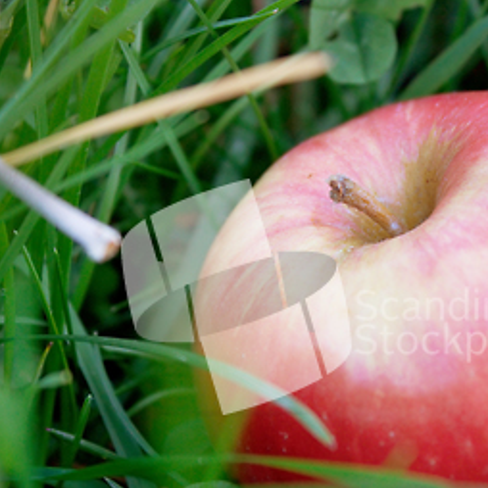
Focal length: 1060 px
Width-wise, the apple stem comes in at 3 millimeters.
Of the red apple and the apple stem, the one in front from the camera's view is the red apple.
